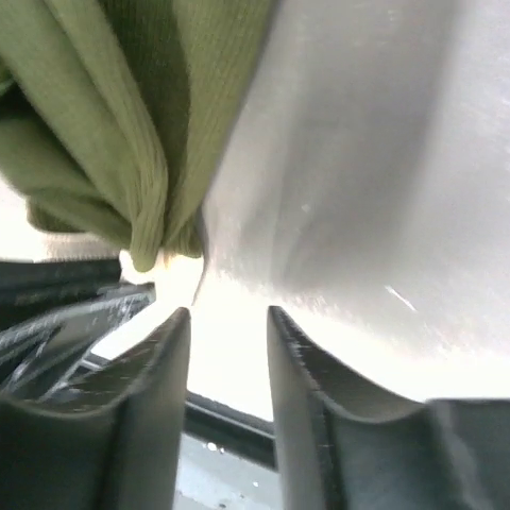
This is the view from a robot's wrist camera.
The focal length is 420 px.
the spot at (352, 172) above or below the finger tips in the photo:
Above
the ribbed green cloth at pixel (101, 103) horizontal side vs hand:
Left
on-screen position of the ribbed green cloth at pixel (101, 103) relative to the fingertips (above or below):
Above
